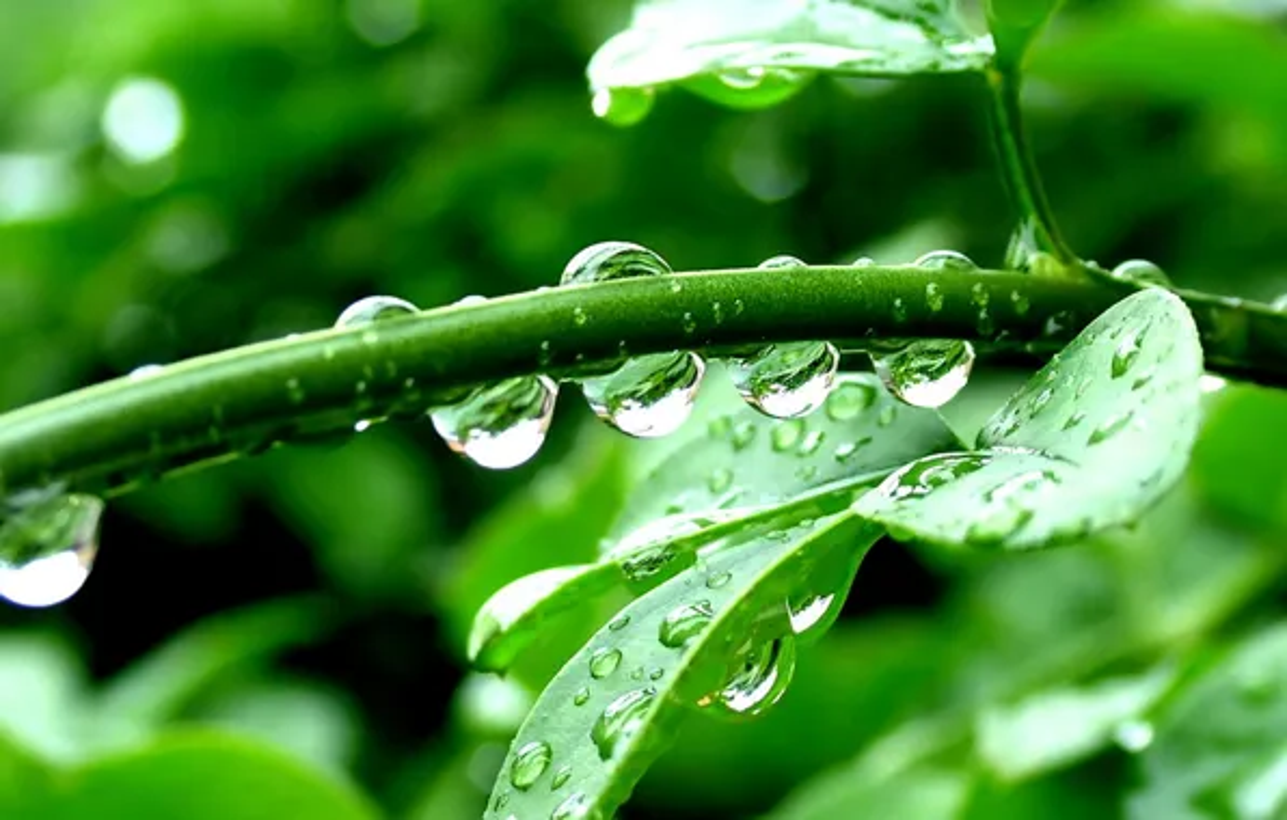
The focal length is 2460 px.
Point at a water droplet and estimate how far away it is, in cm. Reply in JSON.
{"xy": [499, 421], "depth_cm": 8.5}
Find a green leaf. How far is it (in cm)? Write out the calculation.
Position in the image: (1065, 439)
Endpoints: (897, 534), (1199, 352)
Span in pixels = sqrt((1199 - 897)^2 + (534 - 352)^2) = 353 px
Physical span: about 1.1 cm
Distance from the camera = focal length * physical span / span in pixels = 2460 * 1.1 / 353 = 7.7 cm
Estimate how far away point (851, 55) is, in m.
0.097
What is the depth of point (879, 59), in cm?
9.7
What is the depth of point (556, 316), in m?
0.077
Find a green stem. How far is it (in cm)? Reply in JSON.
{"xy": [1022, 167], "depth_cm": 9.4}
